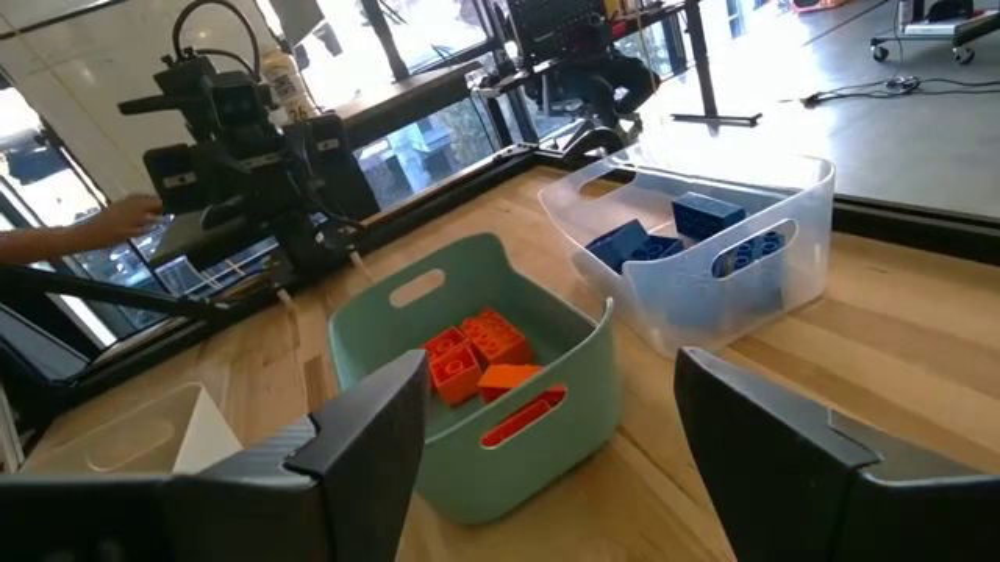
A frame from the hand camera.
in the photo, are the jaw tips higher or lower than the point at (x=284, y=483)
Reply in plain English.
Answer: The jaw tips are higher in the photo.
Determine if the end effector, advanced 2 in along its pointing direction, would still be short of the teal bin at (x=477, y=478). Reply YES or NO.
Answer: YES
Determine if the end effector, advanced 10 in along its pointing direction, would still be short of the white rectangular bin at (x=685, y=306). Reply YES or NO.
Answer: NO
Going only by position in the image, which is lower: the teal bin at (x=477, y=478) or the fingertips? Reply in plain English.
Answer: The teal bin at (x=477, y=478) is lower in the image.
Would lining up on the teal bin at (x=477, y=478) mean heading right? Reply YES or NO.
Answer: NO
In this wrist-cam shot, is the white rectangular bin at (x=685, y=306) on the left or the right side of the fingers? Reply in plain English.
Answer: Measured against the claw, the white rectangular bin at (x=685, y=306) lies right.
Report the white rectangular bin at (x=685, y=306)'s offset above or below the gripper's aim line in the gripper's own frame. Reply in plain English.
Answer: The gripper's vertical error to the white rectangular bin at (x=685, y=306), expressed in its own frame, is 2.5 in down.
